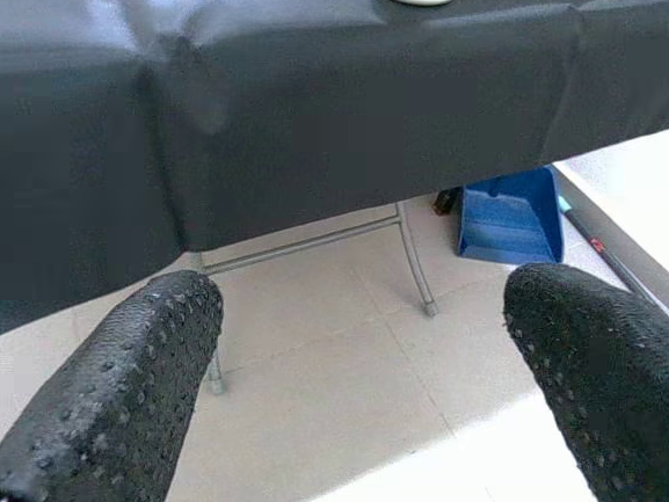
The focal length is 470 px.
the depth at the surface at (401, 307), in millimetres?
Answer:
Around 964 millimetres.
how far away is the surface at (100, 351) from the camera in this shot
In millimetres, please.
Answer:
About 66 millimetres.
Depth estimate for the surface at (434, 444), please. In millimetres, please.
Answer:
Approximately 824 millimetres.
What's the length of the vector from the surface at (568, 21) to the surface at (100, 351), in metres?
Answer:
roughly 0.366 metres
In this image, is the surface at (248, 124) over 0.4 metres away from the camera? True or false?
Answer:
false
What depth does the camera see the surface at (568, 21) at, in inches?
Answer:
It's roughly 12.6 inches from the lens.
